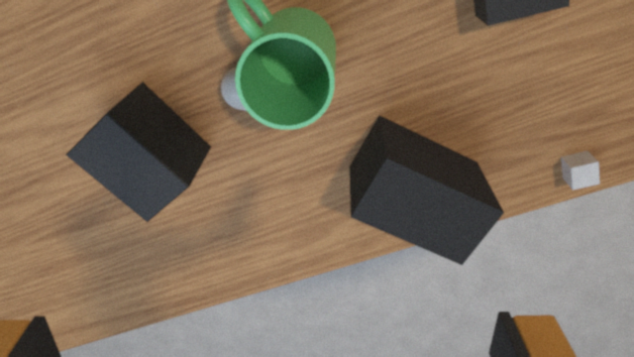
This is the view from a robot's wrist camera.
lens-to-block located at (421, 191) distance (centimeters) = 38
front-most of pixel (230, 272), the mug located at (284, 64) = mug located at (284, 64)
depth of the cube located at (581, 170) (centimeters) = 43
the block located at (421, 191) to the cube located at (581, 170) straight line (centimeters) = 16
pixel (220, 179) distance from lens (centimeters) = 48
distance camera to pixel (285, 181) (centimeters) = 48
